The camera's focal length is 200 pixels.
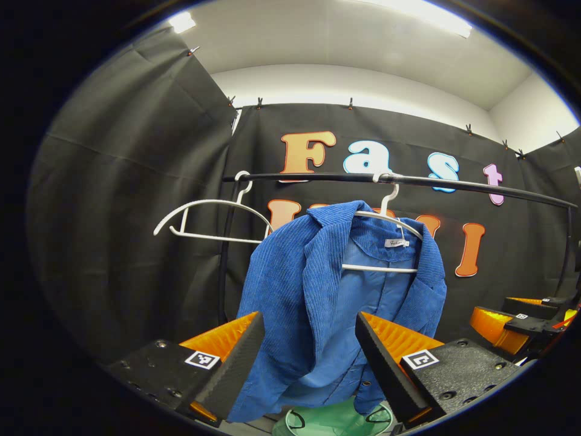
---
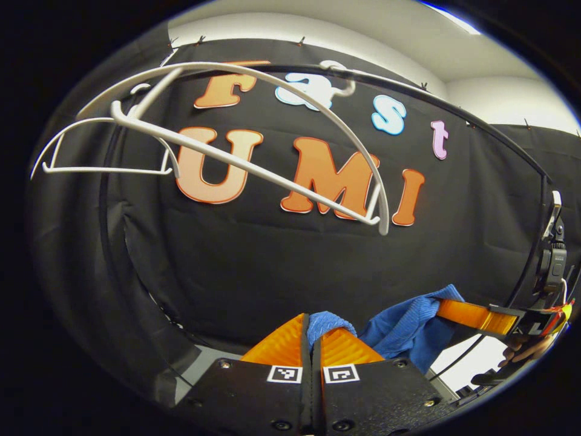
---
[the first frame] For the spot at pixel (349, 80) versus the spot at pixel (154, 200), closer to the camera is the spot at pixel (154, 200).
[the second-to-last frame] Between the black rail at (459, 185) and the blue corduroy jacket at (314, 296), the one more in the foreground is the blue corduroy jacket.
